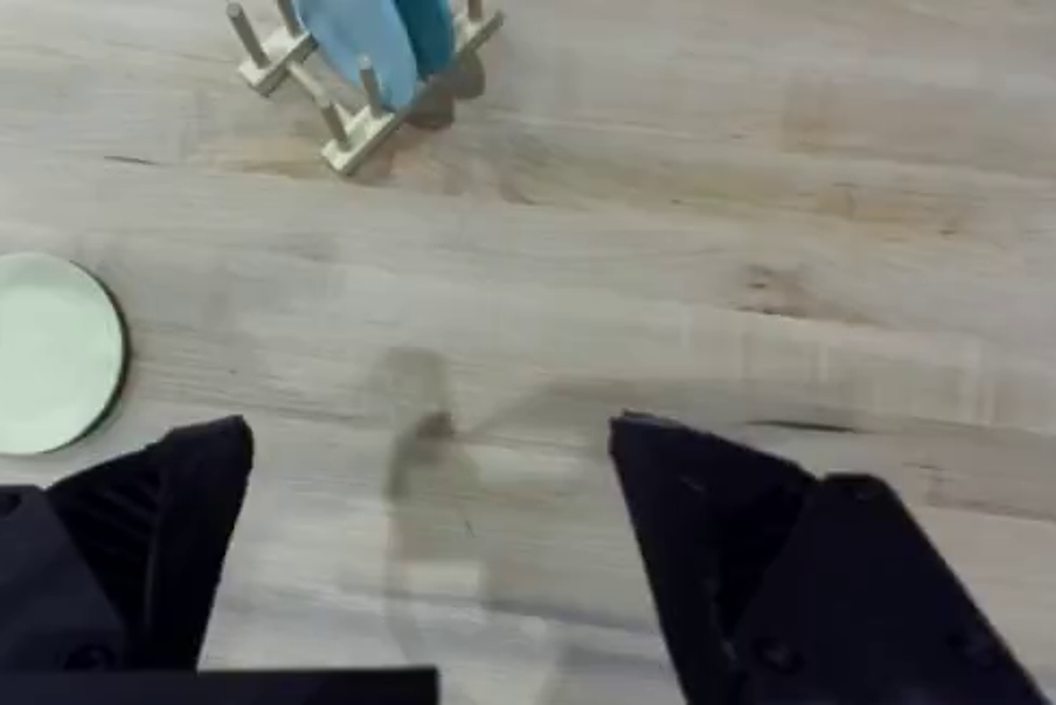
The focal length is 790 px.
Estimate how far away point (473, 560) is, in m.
0.432
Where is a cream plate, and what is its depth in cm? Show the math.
Position in the image: (29, 348)
Opposite edges: (26, 254), (26, 452)
Apparent span = 452 − 254 = 198 px
Physical span ≈ 11.4 cm
Depth = focal length × physical span ÷ apparent span = 790 × 11.4 ÷ 198 = 45.5 cm
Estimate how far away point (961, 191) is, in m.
0.429
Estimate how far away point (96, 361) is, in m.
0.452
